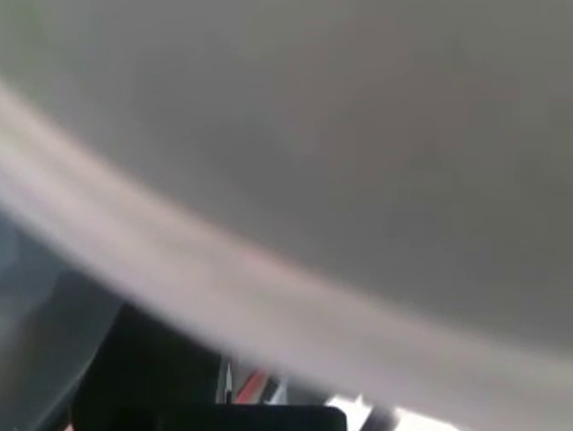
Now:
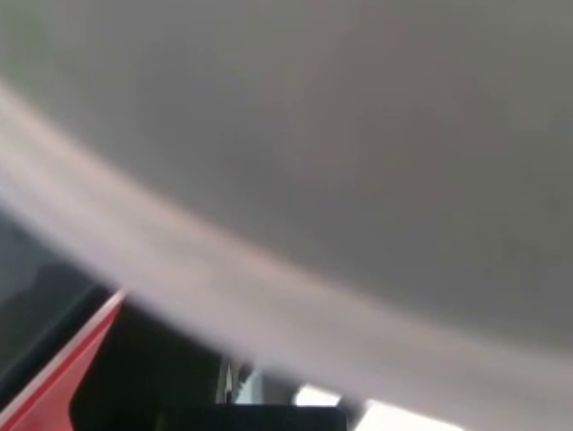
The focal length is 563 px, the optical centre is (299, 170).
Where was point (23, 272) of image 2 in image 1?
[54, 322]
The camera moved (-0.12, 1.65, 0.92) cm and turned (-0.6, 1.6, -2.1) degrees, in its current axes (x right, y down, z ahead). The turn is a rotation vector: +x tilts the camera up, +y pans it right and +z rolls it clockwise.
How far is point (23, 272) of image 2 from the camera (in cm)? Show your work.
In image 1: (54, 322)
Lens distortion: small
Without the rotation = (54, 322) rotated by (0.6, -1.6, 2.1) degrees = (30, 308)
Disparity in y = 308 − 272 = 36 px
Pixels from centre = 308 − 170 = 138 px
Depth = (focal length × move down − pixels from centre × move ahead) ÷ disparity = (563 × 1.65 − 138 × 0.92) ÷ 36 = (928.95 − 126.96) ÷ 36 = 801.99 ÷ 36 = 22.3 cm
